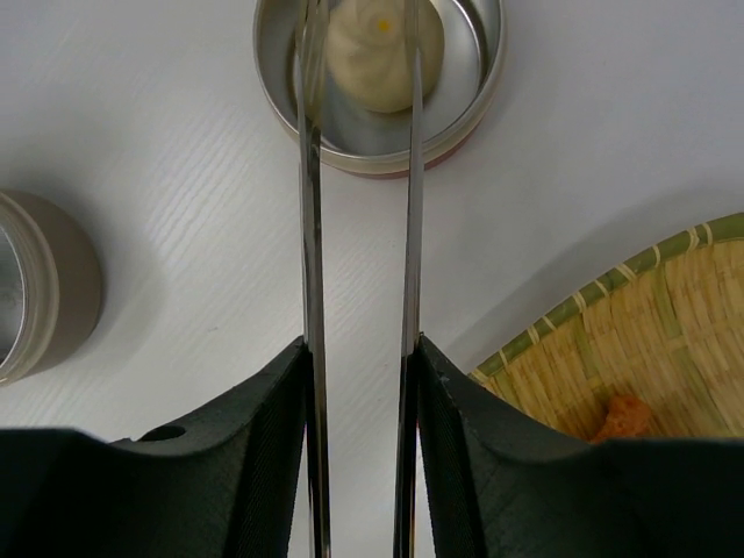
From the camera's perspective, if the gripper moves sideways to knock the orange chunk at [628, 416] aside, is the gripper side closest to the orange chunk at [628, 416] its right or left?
right
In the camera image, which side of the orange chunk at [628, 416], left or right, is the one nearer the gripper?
left
